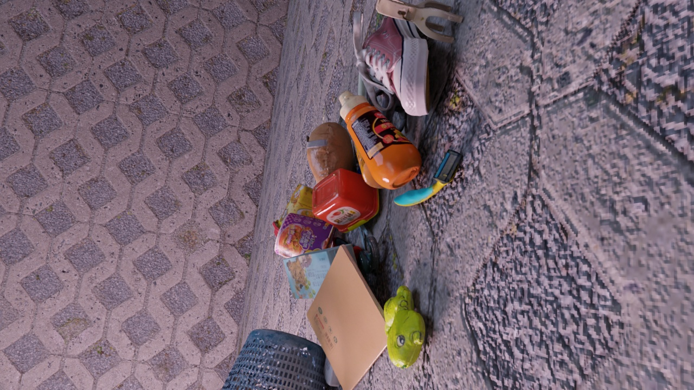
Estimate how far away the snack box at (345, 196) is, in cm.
77.9
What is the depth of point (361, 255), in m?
0.822
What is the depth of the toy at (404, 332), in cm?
56.9
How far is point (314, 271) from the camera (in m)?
0.803
